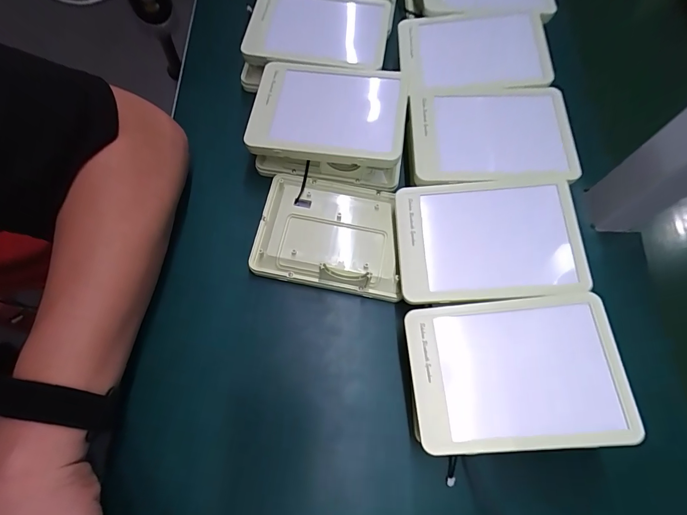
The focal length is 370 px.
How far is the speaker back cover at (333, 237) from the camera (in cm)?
32.2
